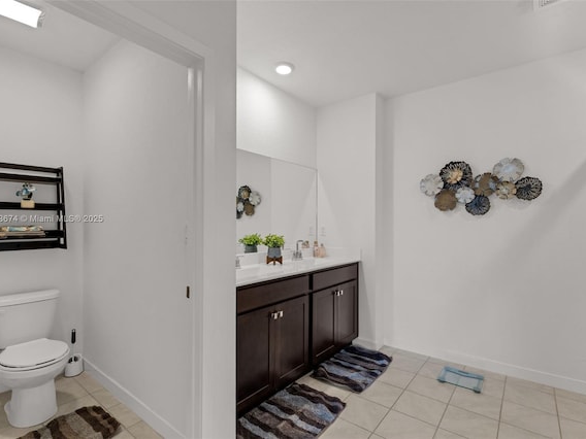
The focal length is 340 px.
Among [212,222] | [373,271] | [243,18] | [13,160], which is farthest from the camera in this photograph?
[373,271]

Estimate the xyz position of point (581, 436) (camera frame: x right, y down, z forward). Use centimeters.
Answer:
(170, 128, 196)

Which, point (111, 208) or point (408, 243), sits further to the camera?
point (408, 243)

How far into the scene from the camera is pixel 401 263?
332cm

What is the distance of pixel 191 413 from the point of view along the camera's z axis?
5.57 feet

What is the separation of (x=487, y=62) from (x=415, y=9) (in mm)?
1025

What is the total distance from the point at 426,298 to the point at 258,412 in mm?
1834

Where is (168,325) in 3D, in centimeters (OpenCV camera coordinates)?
(-70, 59, 192)

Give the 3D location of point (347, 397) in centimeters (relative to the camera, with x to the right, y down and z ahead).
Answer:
(39, 127, 241)

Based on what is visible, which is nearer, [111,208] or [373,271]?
[111,208]

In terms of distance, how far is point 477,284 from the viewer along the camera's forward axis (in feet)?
9.50

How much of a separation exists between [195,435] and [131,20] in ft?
6.29

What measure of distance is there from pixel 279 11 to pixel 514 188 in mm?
2219

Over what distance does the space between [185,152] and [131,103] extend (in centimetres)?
79

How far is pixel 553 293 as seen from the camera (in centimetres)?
256

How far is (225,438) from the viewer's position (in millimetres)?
1783

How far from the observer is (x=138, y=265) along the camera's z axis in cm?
221

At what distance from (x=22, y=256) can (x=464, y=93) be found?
3.84m

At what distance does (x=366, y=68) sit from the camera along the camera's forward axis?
110 inches

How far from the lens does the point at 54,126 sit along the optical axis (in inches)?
109

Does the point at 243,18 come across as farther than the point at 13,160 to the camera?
No

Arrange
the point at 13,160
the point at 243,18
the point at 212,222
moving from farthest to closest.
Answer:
the point at 13,160 > the point at 243,18 > the point at 212,222

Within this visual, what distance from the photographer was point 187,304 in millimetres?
1758
